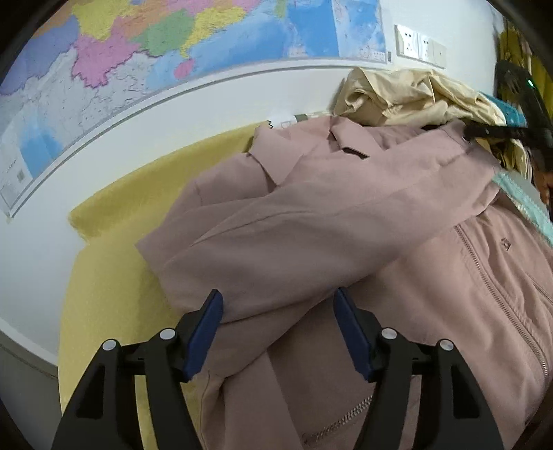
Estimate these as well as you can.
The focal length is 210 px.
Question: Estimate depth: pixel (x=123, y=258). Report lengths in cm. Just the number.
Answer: 23.5

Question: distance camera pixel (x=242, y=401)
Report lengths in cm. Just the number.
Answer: 10.4

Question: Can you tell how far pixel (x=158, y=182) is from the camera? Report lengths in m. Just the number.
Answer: 0.313

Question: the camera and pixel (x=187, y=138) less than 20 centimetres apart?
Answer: no

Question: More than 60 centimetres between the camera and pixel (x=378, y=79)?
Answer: no

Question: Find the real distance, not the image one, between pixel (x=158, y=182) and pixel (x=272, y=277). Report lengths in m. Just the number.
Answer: 0.298

